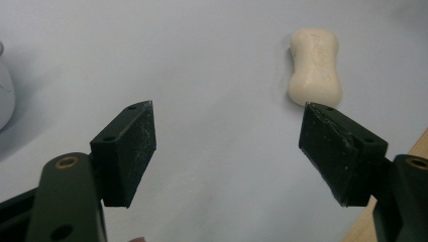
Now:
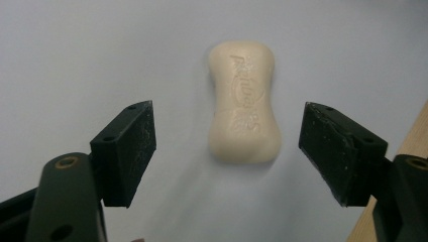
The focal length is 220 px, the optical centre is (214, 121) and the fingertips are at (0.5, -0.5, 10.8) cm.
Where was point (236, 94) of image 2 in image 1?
[314, 57]
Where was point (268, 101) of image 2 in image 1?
[335, 66]
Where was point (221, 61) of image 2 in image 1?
[303, 36]
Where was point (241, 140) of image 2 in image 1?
[317, 85]
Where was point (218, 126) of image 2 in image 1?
[300, 76]
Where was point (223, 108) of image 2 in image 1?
[305, 64]
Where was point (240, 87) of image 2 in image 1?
[317, 53]
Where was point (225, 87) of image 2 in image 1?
[306, 52]
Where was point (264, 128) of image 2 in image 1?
[333, 81]
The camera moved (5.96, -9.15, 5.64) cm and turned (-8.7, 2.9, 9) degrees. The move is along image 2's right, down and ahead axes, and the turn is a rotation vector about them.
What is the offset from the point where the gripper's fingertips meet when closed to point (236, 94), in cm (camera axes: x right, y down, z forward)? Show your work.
Match in image 1: (314, 57)
Lens distortion: small
Corrected for the turn = (314, 57) rotated by (8.7, -2.9, -9) degrees = (292, 6)
Parallax in y = 6 - 94 = -88 px
Pixels from centre = 6 - 121 = -115 px
Depth = (focal length · move down - pixels from centre · move ahead) / parallax = (220 · (-9.15) - (-115) · 5.64) / (-88) = (-2013 - (-648.6)) / (-88) = -1364.4 / (-88) = 15.5 cm
Right of the camera = (x - centre x) · depth / focal length = (236 - 214) · 15.5 / 220 = 1.6 cm
Down from the camera = (y - centre y) · depth / focal length = (94 - 121) · 15.5 / 220 = -1.9 cm
From the fingertips = (right, down, depth) - fingertips = (1.6, -1.9, 15.5) - (0.5, -0.5, 10.8) = (1.1, -1.4, 4.7) cm
Would closing now pinch that exact spot? no
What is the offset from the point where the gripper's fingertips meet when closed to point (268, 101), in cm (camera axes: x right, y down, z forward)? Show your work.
Match in image 1: (335, 66)
Lens distortion: small
Corrected for the turn = (335, 66) rotated by (8.7, -2.9, -9) degrees = (314, 12)
Parallax in y = 12 - 101 = -89 px
Pixels from centre = 12 - 121 = -109 px
Depth = (focal length · move down - pixels from centre · move ahead) / parallax = (220 · (-9.15) - (-109) · 5.64) / (-89) = (-2013 - (-614.76)) / (-89) = -1398.24 / (-89) = 15.7 cm
Right of the camera = (x - centre x) · depth / focal length = (268 - 214) · 15.7 / 220 = 3.9 cm
Down from the camera = (y - centre y) · depth / focal length = (101 - 121) · 15.7 / 220 = -1.4 cm
From the fingertips = (right, down, depth) - fingertips = (3.9, -1.4, 15.7) - (0.5, -0.5, 10.8) = (3.4, -0.9, 4.9) cm
Would closing now pinch that exact spot? no
